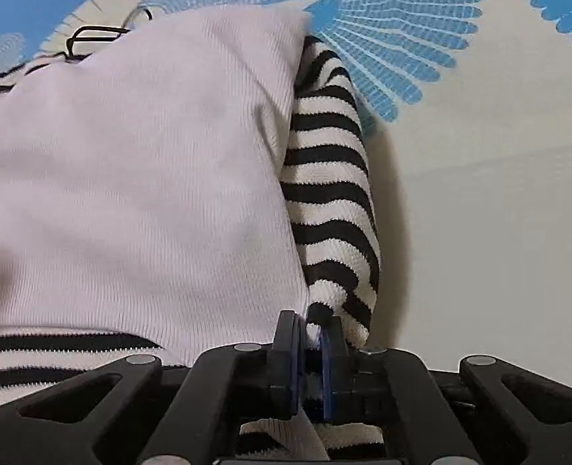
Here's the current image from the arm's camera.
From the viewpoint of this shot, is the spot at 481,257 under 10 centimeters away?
No
